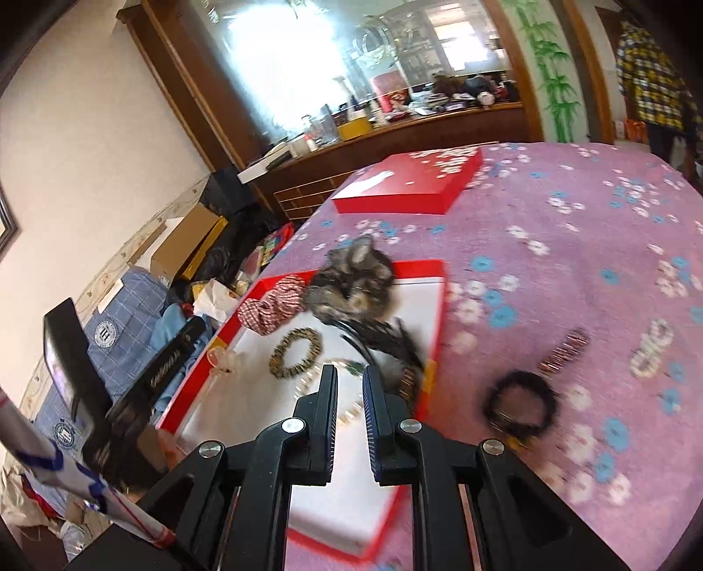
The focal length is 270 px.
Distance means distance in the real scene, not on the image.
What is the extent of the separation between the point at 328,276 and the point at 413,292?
0.088 meters

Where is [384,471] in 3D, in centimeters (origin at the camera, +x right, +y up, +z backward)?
(1.1, -4.8, -6.7)

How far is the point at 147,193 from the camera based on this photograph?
1149 millimetres

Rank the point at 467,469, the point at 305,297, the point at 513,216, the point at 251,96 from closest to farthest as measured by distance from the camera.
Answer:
the point at 467,469 < the point at 305,297 < the point at 513,216 < the point at 251,96

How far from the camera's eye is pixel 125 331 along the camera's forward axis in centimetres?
91.6

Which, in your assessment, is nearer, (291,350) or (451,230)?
(291,350)

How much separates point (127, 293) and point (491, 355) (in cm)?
138.4

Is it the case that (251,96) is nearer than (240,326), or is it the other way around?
(240,326)

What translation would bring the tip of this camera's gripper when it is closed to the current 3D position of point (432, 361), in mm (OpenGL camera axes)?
(60, -5, -53)

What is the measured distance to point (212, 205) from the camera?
1235mm

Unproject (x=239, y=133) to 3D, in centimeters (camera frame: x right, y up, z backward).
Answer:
(-54.0, 85.3, -107.7)

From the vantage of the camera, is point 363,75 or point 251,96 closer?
point 363,75

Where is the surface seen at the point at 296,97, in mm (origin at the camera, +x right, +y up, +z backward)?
(-225, 913, -925)

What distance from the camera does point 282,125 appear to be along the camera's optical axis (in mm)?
1064

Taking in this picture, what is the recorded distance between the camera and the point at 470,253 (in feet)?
0.930

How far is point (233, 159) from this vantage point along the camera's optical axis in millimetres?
1175

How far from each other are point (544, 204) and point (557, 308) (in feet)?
0.657

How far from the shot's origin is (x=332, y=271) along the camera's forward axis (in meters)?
0.276

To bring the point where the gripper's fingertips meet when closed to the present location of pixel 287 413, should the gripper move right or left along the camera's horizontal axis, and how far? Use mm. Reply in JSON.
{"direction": "left", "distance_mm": 55}

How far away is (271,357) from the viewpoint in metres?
0.278

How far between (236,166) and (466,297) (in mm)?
1354

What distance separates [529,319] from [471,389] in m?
0.083

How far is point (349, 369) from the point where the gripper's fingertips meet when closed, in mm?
105

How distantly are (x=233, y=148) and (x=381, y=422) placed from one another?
4.571ft

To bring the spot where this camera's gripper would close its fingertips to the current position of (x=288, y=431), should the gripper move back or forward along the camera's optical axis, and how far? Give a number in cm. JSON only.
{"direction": "back", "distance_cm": 5.4}

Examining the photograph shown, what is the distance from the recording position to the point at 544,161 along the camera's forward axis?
36.5 centimetres

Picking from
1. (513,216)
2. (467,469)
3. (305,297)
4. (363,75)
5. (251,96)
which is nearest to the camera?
(467,469)
